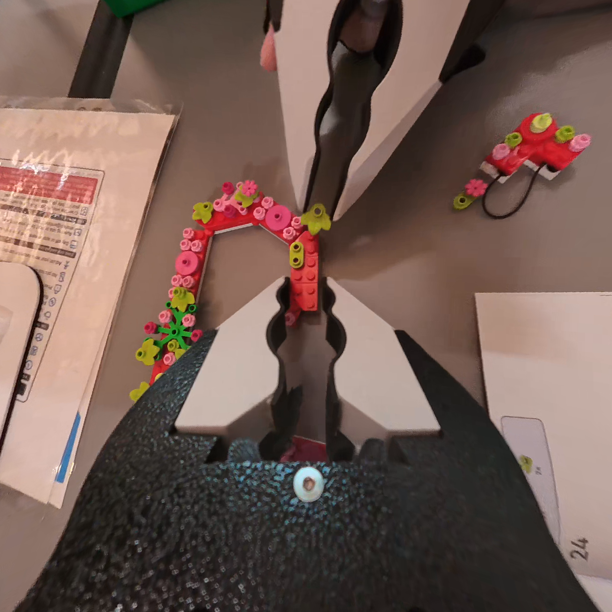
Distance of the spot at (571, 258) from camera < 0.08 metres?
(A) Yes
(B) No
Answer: B
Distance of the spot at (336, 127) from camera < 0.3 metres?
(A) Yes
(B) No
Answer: A
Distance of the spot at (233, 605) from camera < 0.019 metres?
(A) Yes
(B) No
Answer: B
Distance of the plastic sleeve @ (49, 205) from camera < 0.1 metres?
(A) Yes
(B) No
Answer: B
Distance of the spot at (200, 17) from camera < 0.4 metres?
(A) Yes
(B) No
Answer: A
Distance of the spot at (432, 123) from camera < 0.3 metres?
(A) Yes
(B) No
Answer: A
